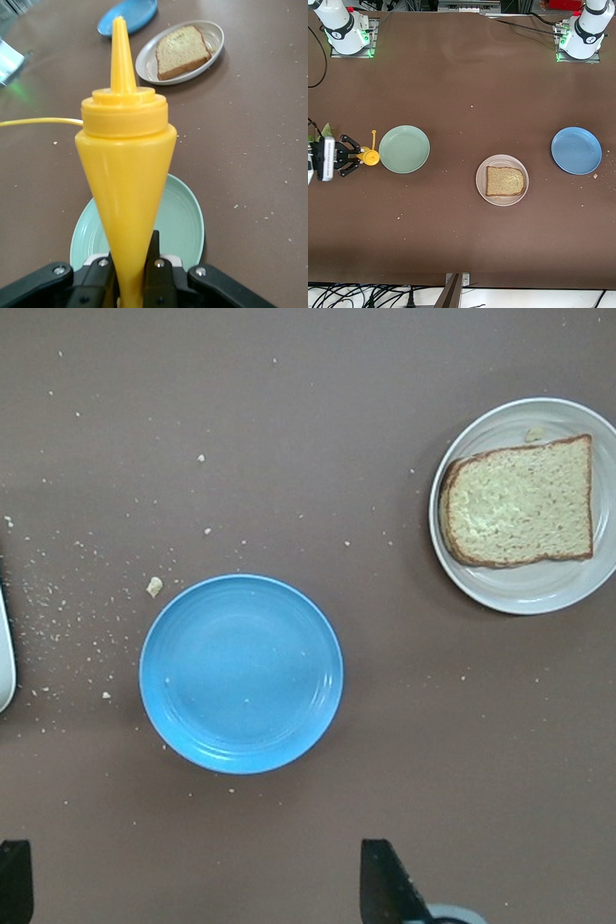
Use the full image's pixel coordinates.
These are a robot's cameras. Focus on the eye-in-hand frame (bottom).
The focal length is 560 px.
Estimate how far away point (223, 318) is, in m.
0.516
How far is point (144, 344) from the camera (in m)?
0.520
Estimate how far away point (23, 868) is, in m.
0.145
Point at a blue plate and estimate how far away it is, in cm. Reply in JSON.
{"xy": [242, 673], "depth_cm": 56.0}
